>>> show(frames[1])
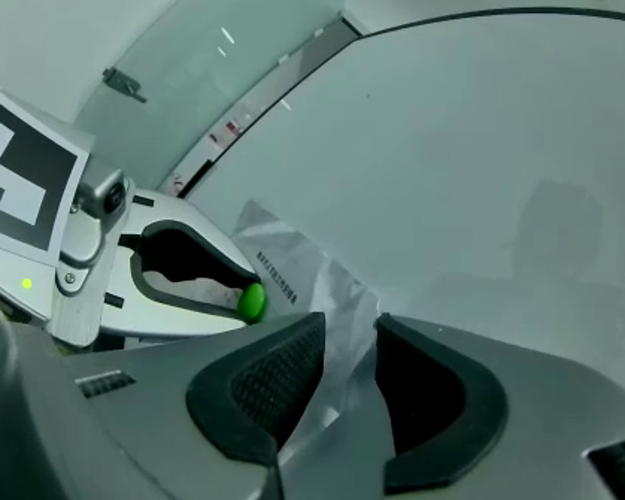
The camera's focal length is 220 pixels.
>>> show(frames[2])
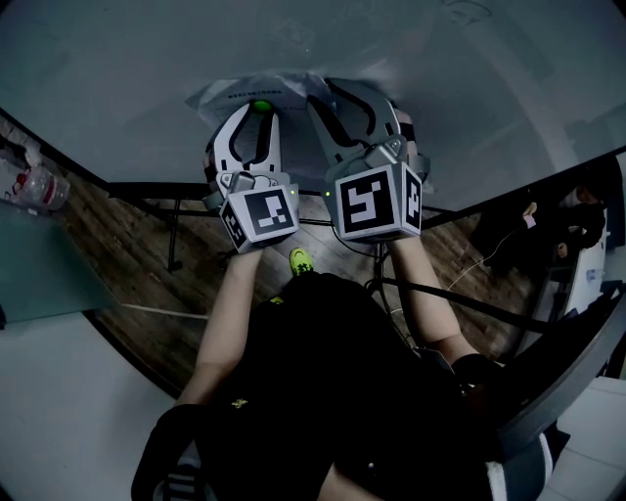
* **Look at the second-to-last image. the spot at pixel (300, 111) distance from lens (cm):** 36.4
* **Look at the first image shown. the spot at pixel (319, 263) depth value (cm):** 15.5
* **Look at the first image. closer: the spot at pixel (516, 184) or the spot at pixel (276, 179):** spot at pixel (516, 184)
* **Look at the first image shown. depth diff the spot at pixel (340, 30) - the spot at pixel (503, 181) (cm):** 113.1
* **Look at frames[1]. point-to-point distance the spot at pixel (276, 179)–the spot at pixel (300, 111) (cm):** 19.0
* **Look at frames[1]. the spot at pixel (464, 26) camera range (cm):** 17.7
